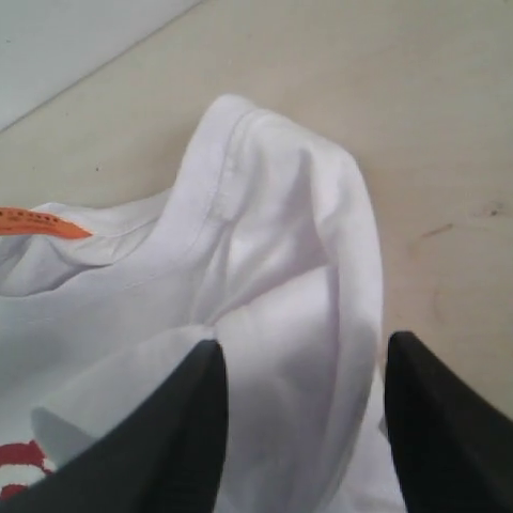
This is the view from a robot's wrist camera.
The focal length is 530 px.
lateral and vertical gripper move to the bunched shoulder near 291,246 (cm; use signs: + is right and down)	-0.4, -1.2
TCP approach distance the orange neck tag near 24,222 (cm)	10.2
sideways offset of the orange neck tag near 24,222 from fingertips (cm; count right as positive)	-11.1
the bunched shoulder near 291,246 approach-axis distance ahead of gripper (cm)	5.3
